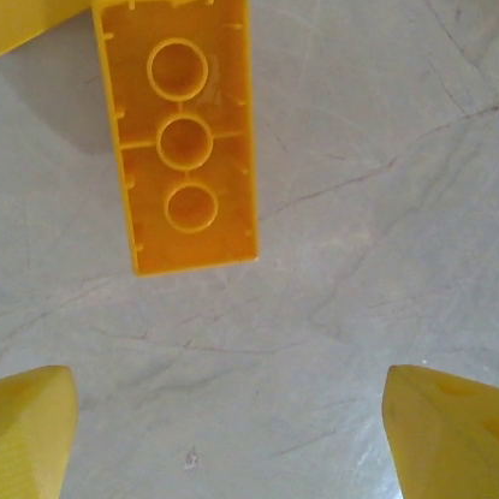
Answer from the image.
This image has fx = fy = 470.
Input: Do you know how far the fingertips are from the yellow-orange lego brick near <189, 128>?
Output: 58 millimetres.
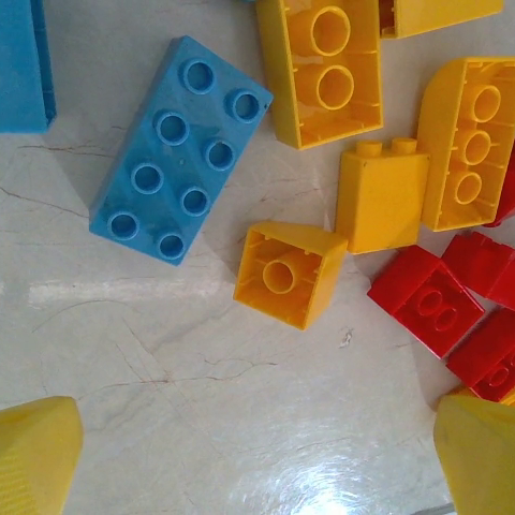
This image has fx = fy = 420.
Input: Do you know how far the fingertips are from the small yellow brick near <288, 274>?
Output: 75 millimetres.
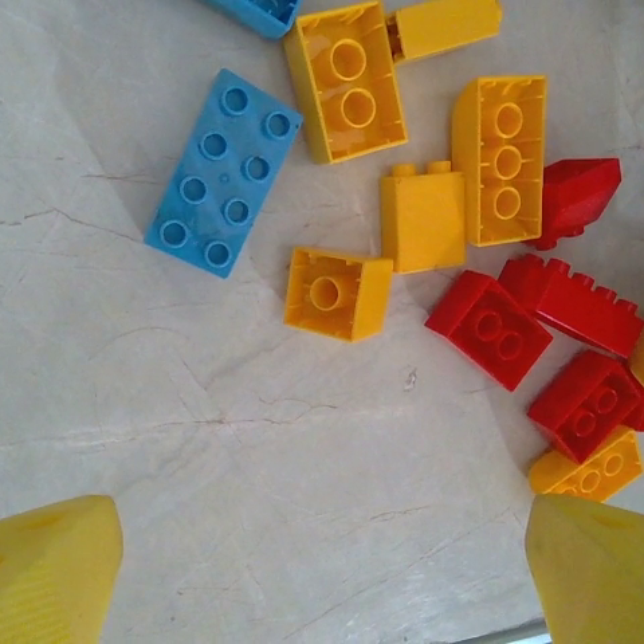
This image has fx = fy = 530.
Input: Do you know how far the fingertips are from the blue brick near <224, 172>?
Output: 126 millimetres.
